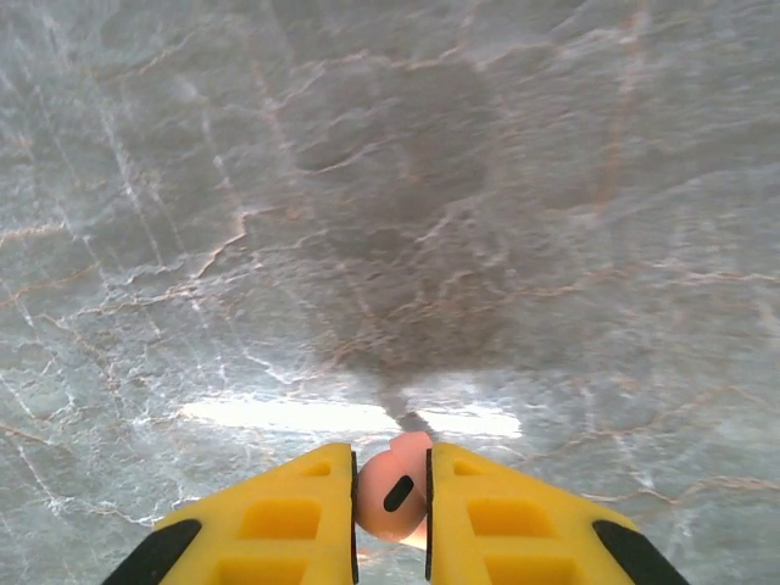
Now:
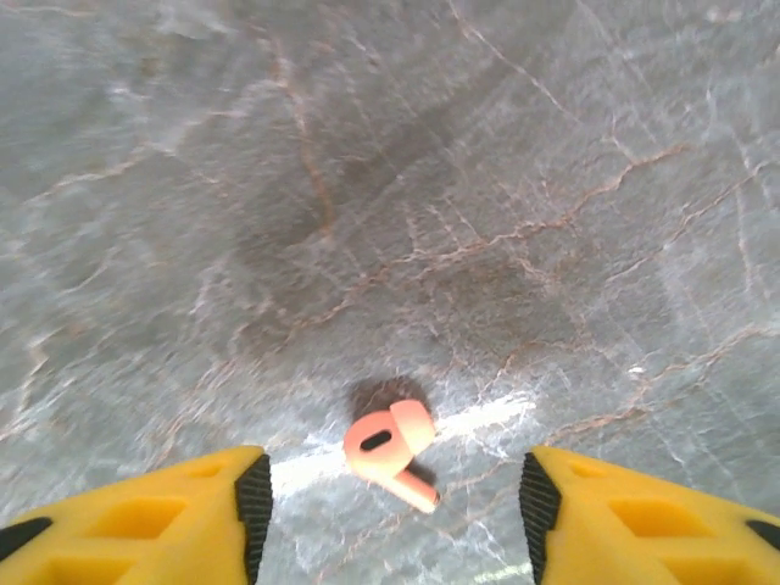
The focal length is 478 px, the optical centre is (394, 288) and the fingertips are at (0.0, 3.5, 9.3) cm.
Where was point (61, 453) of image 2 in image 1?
[215, 335]
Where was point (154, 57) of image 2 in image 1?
out of view
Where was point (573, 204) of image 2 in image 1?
out of view
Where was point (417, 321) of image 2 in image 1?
[636, 328]
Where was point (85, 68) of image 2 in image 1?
out of view
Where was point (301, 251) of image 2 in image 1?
[560, 219]
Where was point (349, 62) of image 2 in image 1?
[708, 41]
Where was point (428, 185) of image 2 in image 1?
[715, 200]
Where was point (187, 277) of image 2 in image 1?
[432, 202]
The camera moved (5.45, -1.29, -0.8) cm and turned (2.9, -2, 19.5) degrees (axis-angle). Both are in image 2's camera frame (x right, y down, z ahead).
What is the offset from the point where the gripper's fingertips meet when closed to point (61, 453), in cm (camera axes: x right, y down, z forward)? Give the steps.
Same point in image 1: (215, 335)
Lens distortion: small
Without the rotation = (215, 335) rotated by (-2.9, 2, -19.5) degrees = (262, 413)
Disparity in x = 262 - 61 = 201 px
Pixels from centre = 262 - 394 = -132 px
Depth = (focal length * move right - pixels from centre * move ahead) / disparity = (478 * 5.45 - (-132) * (-0.8)) / 201 = (2605.1 - 105.6) / 201 = 2499.5 / 201 = 12.4 cm
Right of the camera ~ -8.8 cm
Down from the camera ~ 4.4 cm
From the fingertips = (right, down, depth) - fingertips = (-8.8, 4.4, 12.4) - (0.0, 3.5, 9.3) = (-8.8, 0.9, 3.1) cm
Between the fingers? no
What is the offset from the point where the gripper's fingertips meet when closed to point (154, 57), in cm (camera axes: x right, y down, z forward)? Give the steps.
Same point in image 1: out of view, so can't triangulate
Depth ~ 9.9 cm
Right of the camera = (x - centre x) * depth / focal length = (154 - 394) * 9.9 / 478 = -5.0 cm
Down from the camera = (y - centre y) * depth / focal length = (57 - 288) * 9.9 / 478 = -4.8 cm
From the fingertips = (right, down, depth) - fingertips = (-5.0, -4.8, 9.9) - (0.0, 3.5, 9.3) = (-5.0, -8.3, 0.6) cm
Between the fingers? no
